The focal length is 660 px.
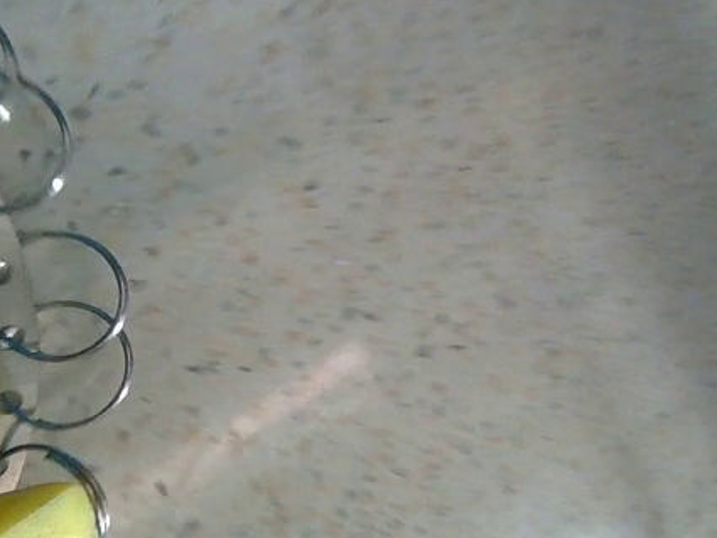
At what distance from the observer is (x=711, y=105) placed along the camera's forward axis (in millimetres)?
236

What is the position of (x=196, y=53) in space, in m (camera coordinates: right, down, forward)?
(-0.031, -0.042, 0.130)

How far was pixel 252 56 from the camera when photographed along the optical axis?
0.14 meters

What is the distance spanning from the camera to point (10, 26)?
113 millimetres

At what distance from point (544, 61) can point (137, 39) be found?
0.368 feet

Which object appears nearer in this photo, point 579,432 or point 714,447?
point 579,432

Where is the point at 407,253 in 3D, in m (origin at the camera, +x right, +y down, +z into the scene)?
(0.013, -0.004, 0.166)

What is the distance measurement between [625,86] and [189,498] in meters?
0.17

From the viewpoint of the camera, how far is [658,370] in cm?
23.8

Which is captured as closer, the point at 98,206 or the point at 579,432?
the point at 98,206

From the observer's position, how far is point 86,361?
0.13 m

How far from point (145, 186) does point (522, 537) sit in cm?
15.8

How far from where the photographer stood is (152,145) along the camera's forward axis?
0.13 m

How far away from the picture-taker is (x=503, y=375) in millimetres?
191

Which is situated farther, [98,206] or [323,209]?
[323,209]

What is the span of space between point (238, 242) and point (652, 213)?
0.503 ft

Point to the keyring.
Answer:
(123, 297)

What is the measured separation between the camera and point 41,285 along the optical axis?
4.75 inches
